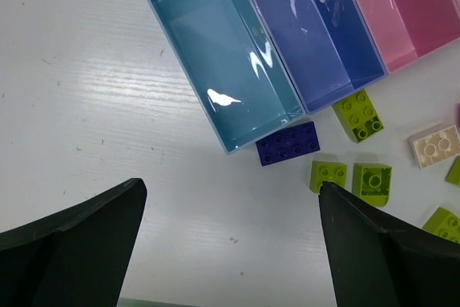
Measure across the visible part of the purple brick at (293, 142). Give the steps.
Actual size ≈ 6.1 cm
Opposite edges: (258, 152), (315, 136)
Size in pixels = √((315 - 258)² + (152 - 136)²) = 59 px
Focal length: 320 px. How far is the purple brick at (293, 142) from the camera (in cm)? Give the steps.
Depth = focal length × actual size / size in pixels = 320 × 6.1 / 59 = 33.1 cm
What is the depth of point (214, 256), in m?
0.345
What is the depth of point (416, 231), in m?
0.086
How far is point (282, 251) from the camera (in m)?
0.347
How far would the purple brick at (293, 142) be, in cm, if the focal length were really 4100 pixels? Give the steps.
Depth = focal length × actual size / size in pixels = 4100 × 6.1 / 59 = 423.9 cm
